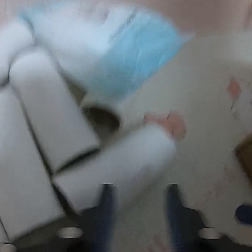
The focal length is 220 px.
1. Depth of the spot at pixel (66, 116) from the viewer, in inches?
About 6.4 in
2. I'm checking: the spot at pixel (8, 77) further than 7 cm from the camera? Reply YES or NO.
YES
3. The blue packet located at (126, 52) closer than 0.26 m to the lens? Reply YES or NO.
YES
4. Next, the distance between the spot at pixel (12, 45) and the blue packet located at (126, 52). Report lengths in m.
About 0.106 m
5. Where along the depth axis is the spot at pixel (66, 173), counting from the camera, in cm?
About 14.4 cm
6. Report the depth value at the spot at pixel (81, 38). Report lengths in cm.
About 17.1 cm
